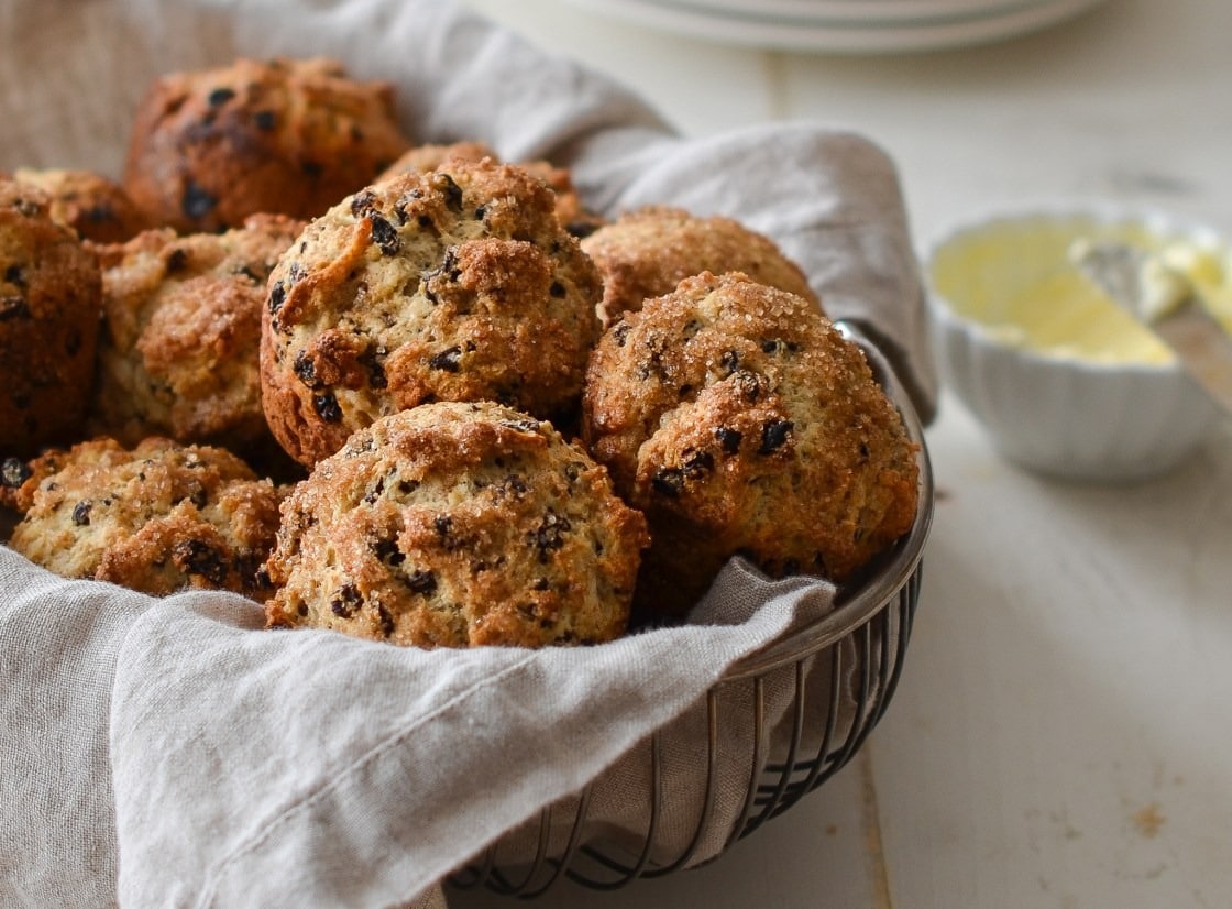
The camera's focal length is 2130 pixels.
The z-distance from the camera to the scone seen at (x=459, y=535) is 40.0 cm.
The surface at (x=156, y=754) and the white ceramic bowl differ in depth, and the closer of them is the surface at (x=156, y=754).
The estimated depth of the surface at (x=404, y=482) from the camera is 40.8 cm.
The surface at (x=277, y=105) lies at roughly 58.1 cm from the camera.
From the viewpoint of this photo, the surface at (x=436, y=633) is 39.9 cm away.
